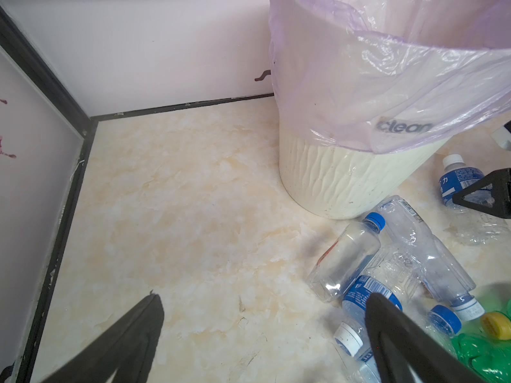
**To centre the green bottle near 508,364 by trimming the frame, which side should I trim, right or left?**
left

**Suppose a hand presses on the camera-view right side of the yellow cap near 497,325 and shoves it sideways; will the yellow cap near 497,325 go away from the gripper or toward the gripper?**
toward the gripper

